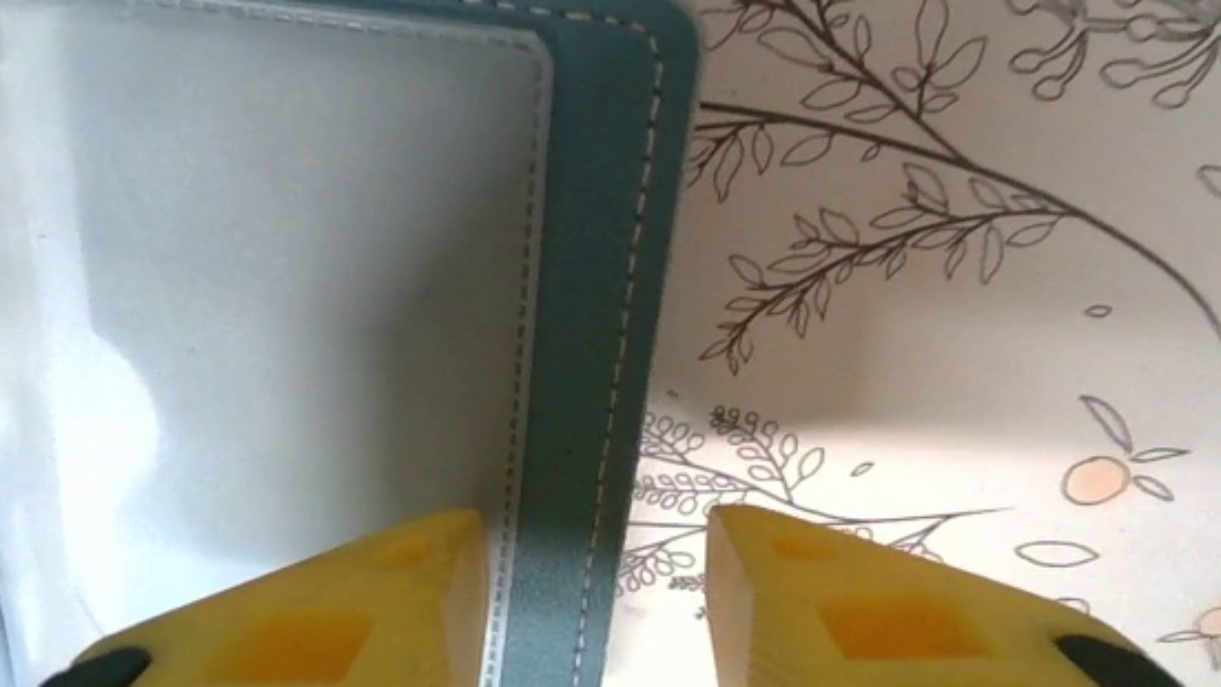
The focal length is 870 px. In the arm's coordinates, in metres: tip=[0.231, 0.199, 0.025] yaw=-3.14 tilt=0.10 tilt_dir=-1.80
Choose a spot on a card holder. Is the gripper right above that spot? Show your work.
Card holder: at (273, 244)
Spot straight below the gripper: (595, 500)
Offset right in the picture ~ -0.034 m
Offset up in the picture ~ 0.032 m
Picture right, in the arm's axes = (cos(yaw), sin(yaw)) = (cos(-3.14), sin(-3.14)) = (-1.000, -0.002)
Picture up, in the arm's axes = (-sin(yaw), cos(yaw)) = (0.002, -1.000)
Move = offset right * picture right + offset up * picture up = -0.034 * (-1.000, -0.002) + 0.032 * (0.002, -1.000) = (0.034, -0.032) m
New position = tip + move = (0.231, 0.199) + (0.034, -0.032) = (0.265, 0.167) m
Length of the move = sqrt(0.034**2 + (-0.032)**2) = 0.047 m
Lined up (within 0.02 m)? 0.047 >= 0.02, so no
